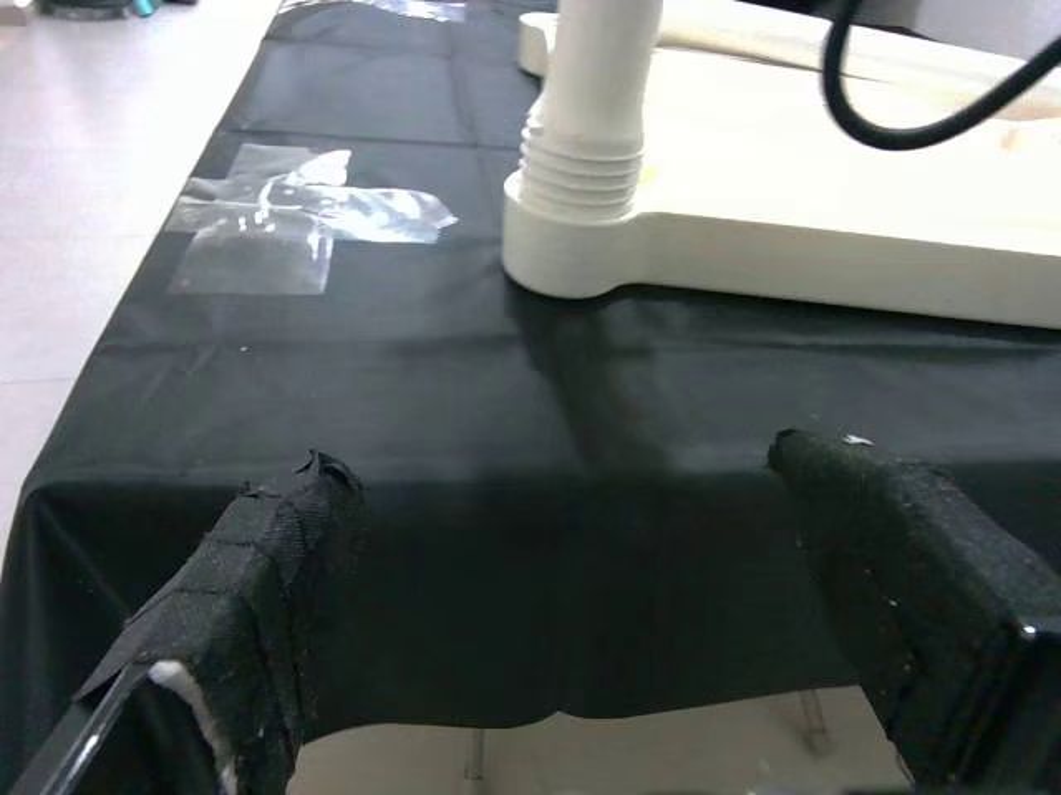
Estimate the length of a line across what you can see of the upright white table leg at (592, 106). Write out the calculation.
Real size: about 4.1 cm
Opposite edges: (538, 98), (641, 114)
Apparent size = sqrt((641 - 538)^2 + (114 - 98)^2) = 104 px
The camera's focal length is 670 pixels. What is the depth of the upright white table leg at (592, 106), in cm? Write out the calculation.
Depth = focal length * real size / apparent size = 670 * 4.1 / 104 = 26.4 cm
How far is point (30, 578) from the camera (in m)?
0.189
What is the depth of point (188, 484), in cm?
19.4
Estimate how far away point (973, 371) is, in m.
0.281
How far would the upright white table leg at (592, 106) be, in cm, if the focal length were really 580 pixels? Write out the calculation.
Depth = focal length * real size / apparent size = 580 * 4.1 / 104 = 22.9 cm
